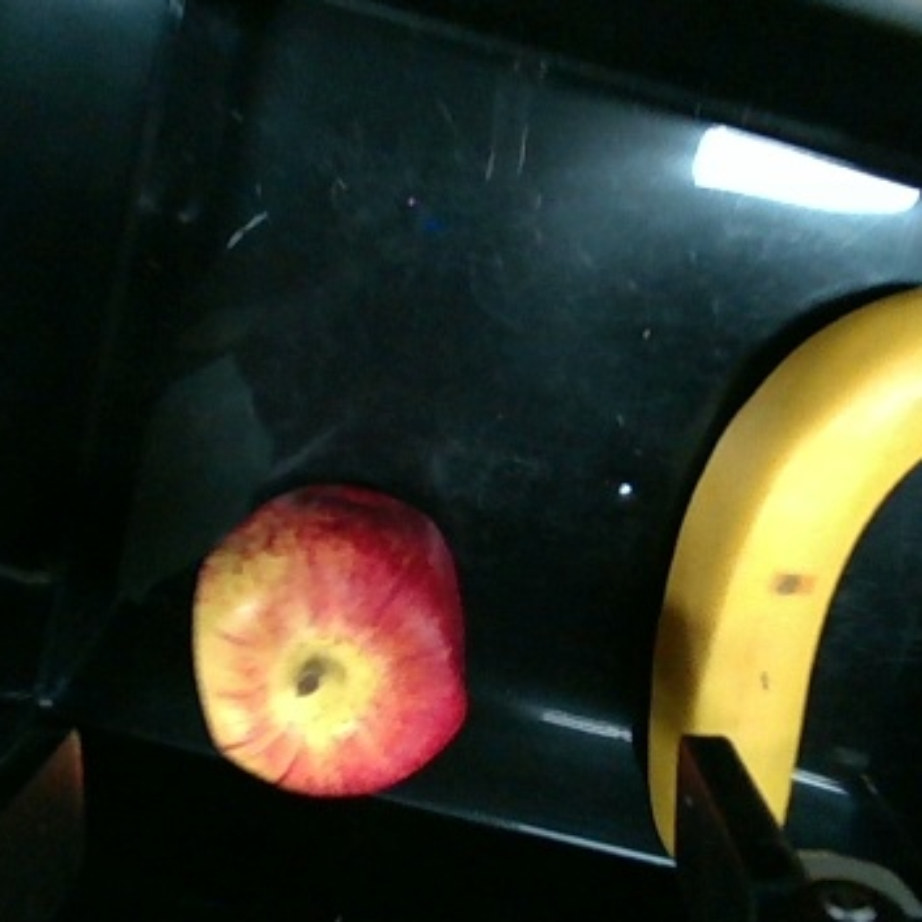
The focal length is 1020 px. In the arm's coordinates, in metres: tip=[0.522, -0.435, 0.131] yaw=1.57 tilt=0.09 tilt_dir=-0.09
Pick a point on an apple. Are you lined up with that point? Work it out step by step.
Apple: pixel (327, 643)
Where the gripper would land: (398, 634)
Error right in the image ≈ -0.016 m
Error up in the image ≈ -0.002 m
Image right, in the arm's axes = (cos(yaw), sin(yaw)) = (cos(1.57), sin(1.57)) = (0.001, 1.000)
Image up, in the arm's axes = (-sin(yaw), cos(yaw)) = (-1.000, 0.001)
Move = error right × image right + error up × image up = -0.016 × (0.001, 1.000) + (-0.002) × (-1.000, 0.001) = (0.002, -0.016) m
Goal = tip + move = (0.522, -0.435) + (0.002, -0.016) = (0.524, -0.451) m
Distance to move = √(0.002² + (-0.016)²) = 0.016 m
Lined up (within 0.02 m)? 0.016 < 0.02, so yes
